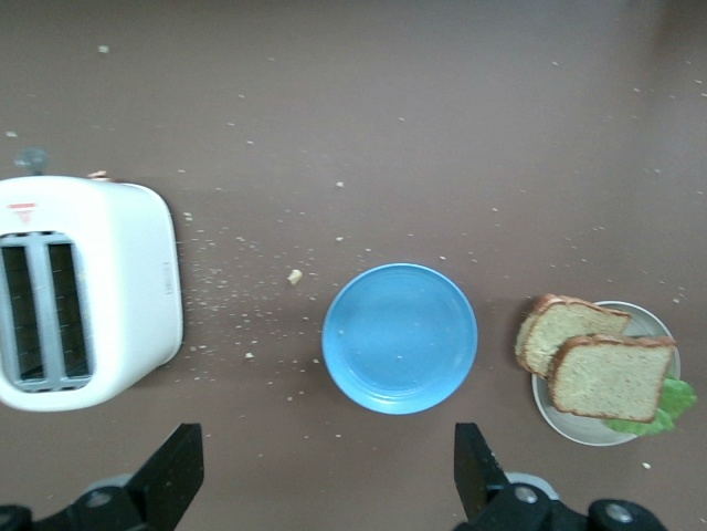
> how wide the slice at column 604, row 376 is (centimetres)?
Approx. 14.4 cm.
